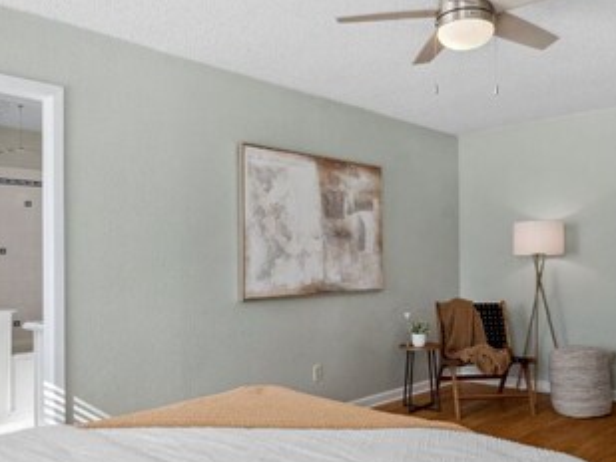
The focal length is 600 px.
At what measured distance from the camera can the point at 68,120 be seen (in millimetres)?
3423

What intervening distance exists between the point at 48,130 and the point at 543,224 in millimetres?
3573

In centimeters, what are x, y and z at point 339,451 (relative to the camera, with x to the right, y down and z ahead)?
(10, 66, 176)

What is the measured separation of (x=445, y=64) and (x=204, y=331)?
2.29m

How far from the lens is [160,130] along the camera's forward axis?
3769 millimetres

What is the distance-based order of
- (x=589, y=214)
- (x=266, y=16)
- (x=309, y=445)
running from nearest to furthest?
(x=309, y=445) < (x=266, y=16) < (x=589, y=214)

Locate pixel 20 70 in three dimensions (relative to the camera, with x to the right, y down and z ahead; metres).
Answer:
(-1.42, -0.79, 3.29)

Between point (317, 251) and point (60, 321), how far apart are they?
185cm

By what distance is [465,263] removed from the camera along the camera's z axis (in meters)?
5.73

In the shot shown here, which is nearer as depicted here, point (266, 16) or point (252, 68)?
point (266, 16)

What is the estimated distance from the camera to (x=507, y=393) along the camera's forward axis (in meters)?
4.84

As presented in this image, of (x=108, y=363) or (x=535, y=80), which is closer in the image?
(x=108, y=363)

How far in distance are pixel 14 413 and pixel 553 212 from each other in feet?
14.8

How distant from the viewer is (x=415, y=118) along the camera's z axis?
5202 millimetres

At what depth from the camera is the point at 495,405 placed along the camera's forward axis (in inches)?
186

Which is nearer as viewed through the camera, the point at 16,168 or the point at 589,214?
the point at 589,214

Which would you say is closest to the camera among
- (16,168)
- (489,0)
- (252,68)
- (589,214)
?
(489,0)

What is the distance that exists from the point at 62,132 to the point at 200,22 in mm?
925

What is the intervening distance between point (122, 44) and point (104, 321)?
61.8 inches

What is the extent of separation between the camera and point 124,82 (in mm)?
3640

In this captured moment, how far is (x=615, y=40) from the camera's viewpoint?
3.39m

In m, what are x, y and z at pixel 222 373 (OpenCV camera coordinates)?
(-0.54, 0.93, 3.91)

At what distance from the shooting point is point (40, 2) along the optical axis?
3.19 meters
